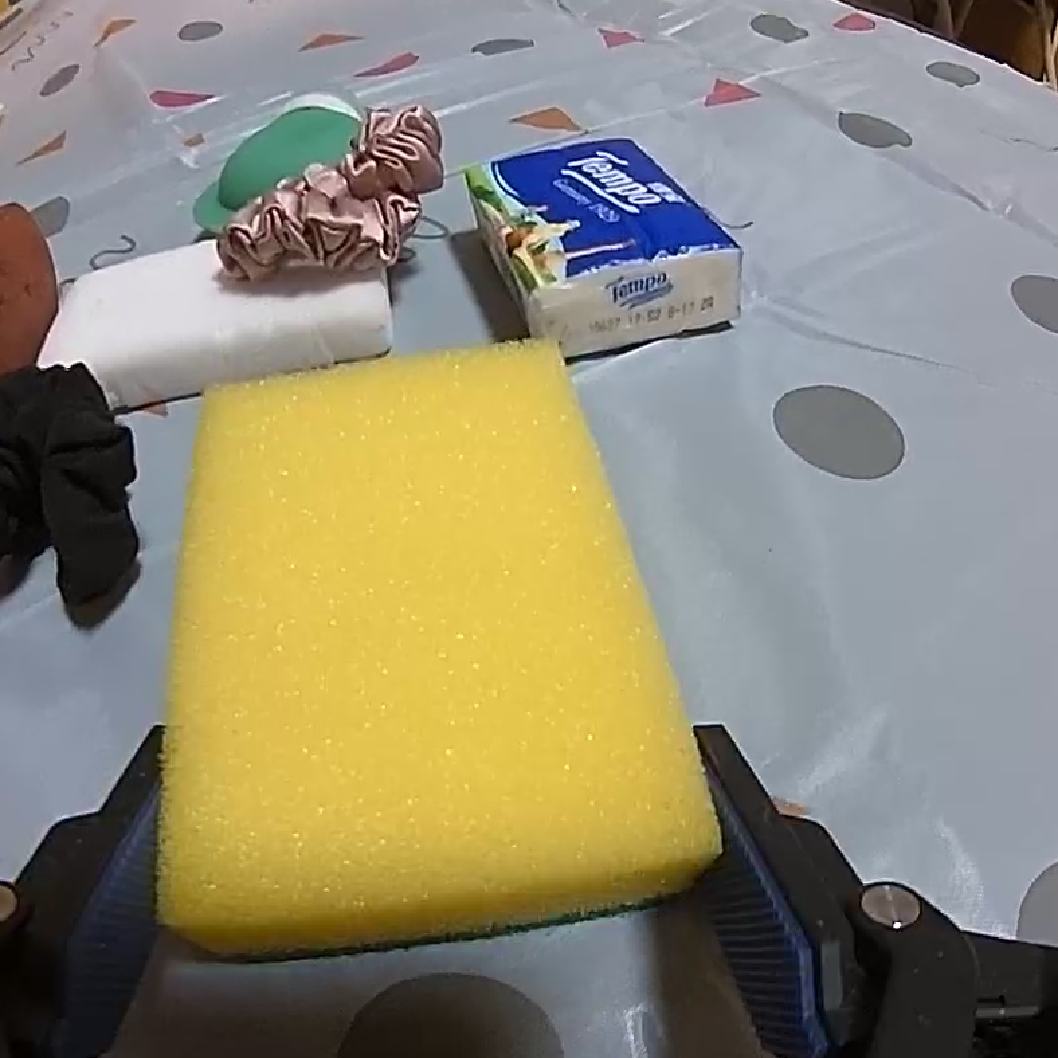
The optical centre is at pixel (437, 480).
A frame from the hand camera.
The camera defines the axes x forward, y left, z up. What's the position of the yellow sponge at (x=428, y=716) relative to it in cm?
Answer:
(10.3, 0.1, -2.5)
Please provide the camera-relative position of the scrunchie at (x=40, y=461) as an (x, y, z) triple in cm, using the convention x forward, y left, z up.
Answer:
(15.2, 7.9, 1.1)
